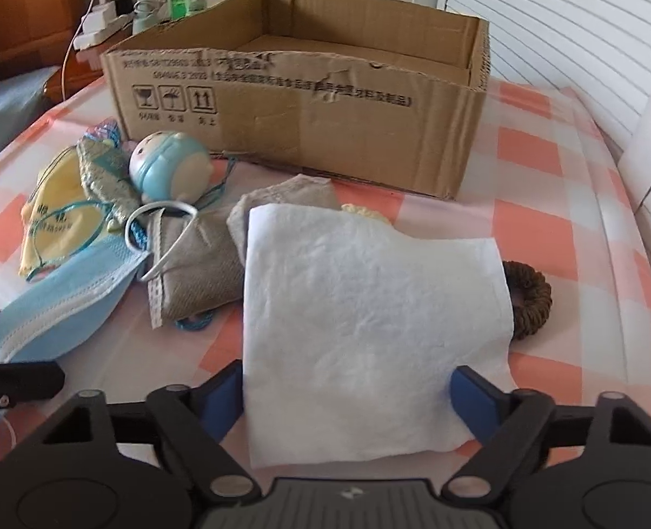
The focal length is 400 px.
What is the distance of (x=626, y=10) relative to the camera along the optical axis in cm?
28.5

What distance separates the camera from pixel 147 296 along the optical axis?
7.34 inches

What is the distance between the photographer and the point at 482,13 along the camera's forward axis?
2.088 feet

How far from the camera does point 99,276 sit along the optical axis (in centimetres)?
17.6

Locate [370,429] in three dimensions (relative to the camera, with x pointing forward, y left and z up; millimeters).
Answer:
(134, -15, -58)

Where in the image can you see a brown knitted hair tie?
(531, 306)

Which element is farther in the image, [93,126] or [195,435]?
[93,126]

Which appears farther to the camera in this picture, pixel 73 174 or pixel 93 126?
pixel 93 126

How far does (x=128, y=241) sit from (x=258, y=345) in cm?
10.5

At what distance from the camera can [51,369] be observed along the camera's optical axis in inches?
5.58

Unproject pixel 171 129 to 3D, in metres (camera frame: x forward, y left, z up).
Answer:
(0.258, 0.109, 0.095)

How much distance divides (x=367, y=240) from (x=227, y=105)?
0.148 m

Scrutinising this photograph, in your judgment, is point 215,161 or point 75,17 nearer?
point 215,161

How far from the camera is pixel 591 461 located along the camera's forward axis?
0.172ft

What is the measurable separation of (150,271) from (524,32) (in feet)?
2.097

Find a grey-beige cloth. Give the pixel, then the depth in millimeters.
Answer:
(290, 192), 185 millimeters

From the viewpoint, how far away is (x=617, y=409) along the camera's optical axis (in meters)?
0.069

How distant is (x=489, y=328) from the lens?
0.144m

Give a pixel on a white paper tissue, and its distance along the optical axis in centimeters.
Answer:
(366, 317), 13.3 centimeters

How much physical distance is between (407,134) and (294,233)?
0.106m
